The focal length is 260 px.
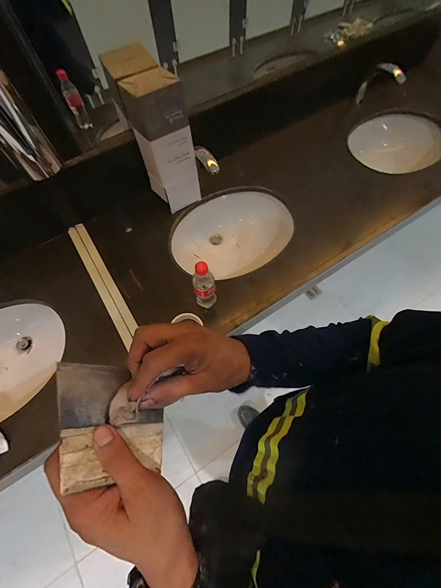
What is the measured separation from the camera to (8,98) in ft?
1.621

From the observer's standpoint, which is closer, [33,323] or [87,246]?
[87,246]

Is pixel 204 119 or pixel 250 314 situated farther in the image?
pixel 204 119

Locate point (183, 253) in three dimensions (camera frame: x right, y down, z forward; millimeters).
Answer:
(-149, -161, 1024)

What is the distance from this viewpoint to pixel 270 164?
1283 mm

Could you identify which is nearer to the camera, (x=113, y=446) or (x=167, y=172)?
(x=113, y=446)

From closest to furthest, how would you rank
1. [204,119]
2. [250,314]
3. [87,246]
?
[250,314] < [87,246] < [204,119]

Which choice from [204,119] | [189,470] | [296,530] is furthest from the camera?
[189,470]

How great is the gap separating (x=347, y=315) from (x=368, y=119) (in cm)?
110.9

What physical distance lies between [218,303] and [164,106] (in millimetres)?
544

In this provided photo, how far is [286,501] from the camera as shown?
13.30 inches

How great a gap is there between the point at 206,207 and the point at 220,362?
2.817 feet

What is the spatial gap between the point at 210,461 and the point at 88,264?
108.5 cm

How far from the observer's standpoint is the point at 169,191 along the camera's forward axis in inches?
31.64

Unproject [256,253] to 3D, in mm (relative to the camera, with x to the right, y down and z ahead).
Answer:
(145, -166, 1048)

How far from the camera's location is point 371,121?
1190 millimetres

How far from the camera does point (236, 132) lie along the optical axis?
1056 millimetres

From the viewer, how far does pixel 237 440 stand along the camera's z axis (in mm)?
1288

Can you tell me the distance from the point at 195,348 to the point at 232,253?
842 millimetres

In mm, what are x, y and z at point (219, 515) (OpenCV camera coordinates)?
(-1, 293, 342)

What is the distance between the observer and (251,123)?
38.50 inches

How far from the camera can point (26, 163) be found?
58.9 centimetres

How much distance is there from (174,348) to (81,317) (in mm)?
622
